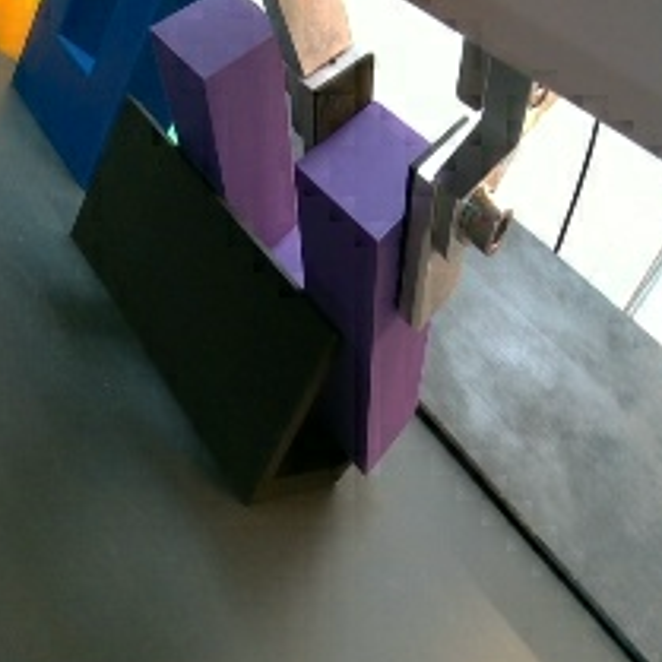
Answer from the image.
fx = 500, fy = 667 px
The distance between the lens and the surface at (x=232, y=36) is 6.2 inches.
The distance between the lens and the surface at (x=353, y=302) is 5.3 inches.
The distance between the lens and the surface at (x=140, y=267) is 7.2 inches.
The distance between the lens and the surface at (x=359, y=213) is 4.7 inches.
The distance between the lens and the surface at (x=578, y=296) is 16.9 inches.
The distance between the lens and the surface at (x=302, y=413) is 5.8 inches.
Measured from the camera, the surface at (x=251, y=264) is 6.2 inches away.
